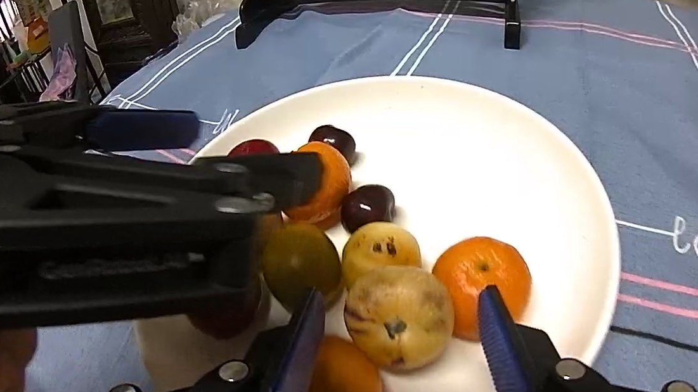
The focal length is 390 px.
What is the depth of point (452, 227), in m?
0.212
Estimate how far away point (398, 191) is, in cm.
23.5
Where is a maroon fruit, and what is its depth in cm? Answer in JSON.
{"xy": [370, 202], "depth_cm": 19.8}
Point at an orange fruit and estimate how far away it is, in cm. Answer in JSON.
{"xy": [345, 385], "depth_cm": 12.8}
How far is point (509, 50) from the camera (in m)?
0.374
